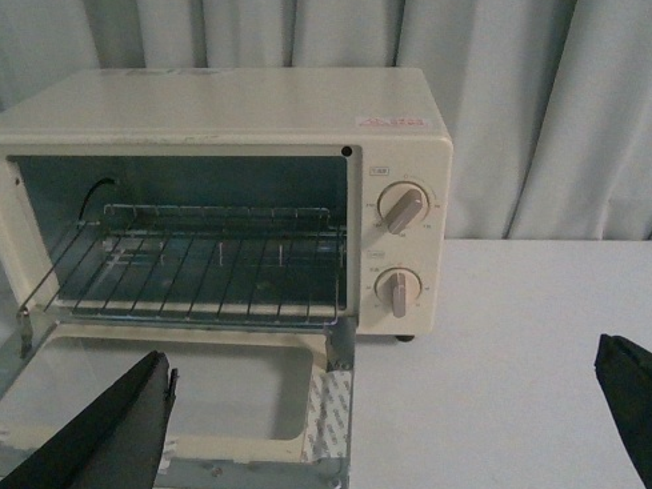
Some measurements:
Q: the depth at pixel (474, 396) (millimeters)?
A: About 430 mm from the camera.
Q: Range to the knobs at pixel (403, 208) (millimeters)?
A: Roughly 372 mm.
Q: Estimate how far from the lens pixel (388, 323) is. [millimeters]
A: Somewhere near 442 mm.
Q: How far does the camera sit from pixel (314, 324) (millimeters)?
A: Pixel (314, 324) sits about 447 mm away.
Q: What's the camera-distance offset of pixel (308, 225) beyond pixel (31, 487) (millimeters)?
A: 505 mm farther.
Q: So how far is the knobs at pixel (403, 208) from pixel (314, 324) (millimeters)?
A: approx 135 mm
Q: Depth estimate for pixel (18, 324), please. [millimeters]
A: I'd say 499 mm.
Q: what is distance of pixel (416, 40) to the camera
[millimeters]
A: I'd say 507 mm.
